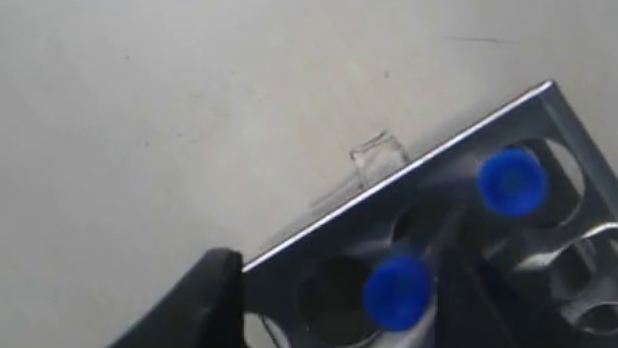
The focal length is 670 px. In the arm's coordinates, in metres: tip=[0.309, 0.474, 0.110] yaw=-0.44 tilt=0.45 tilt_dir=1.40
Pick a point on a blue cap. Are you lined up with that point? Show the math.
Blue cap: at (399, 289)
Where the gripper would land: (358, 268)
Error right in the image: about 0.010 m
Error up in the image: about 0.002 m
Image right, in the arm's axes = (cos(yaw), sin(yaw)) = (cos(-0.44), sin(-0.44)) = (0.905, -0.426)
Image up, in the arm's axes = (-sin(yaw), cos(yaw)) = (0.426, 0.905)
Move = error right * image right + error up * image up = 0.010 * (0.905, -0.426) + 0.002 * (0.426, 0.905) = (0.010, -0.002) m
New position = tip + move = (0.309, 0.474) + (0.010, -0.002) = (0.319, 0.472) m
Length of the move = sqrt(0.010^2 + (-0.002)^2) = 0.010 m
Lined up (within 0.02 m)? 0.010 < 0.02, so yes
